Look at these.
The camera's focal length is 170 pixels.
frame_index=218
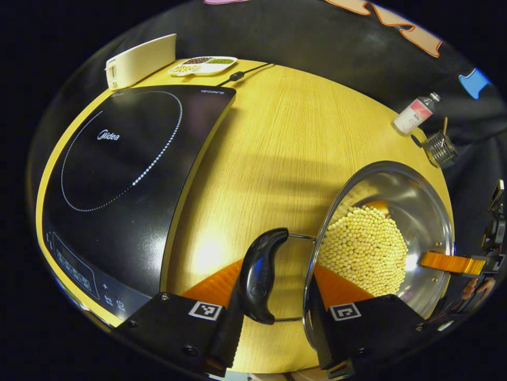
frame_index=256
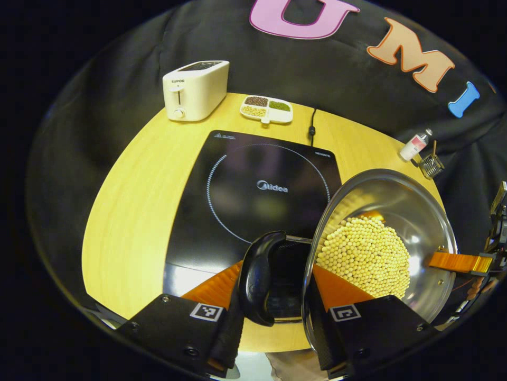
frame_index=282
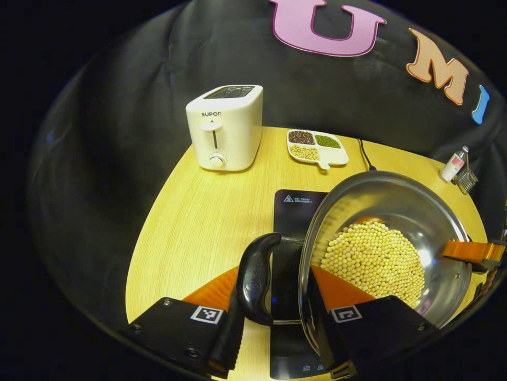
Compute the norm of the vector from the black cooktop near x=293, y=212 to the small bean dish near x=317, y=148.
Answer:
Estimated: 24.9 centimeters.
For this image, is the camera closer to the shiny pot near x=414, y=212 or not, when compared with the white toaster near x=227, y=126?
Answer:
Yep
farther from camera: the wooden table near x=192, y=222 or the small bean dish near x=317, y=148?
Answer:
The small bean dish is the farther one.
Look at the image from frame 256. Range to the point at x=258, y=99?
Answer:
I'd estimate 47.1 centimeters.
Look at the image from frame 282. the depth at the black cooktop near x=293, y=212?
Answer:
Its depth is about 22.9 centimeters.
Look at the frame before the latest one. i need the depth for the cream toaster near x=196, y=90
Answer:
I'd estimate 30.3 centimeters.
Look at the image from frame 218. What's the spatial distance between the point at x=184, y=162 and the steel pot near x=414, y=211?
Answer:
Around 29.7 centimeters, point to point.
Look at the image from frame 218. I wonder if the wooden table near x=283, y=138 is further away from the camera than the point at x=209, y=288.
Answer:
Yep
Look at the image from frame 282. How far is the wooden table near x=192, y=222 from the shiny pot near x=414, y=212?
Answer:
That's roughly 34.7 centimeters.
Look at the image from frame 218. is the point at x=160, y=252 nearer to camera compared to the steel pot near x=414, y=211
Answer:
Yep
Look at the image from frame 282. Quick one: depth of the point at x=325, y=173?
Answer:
Roughly 34.6 centimeters from the viewpoint.
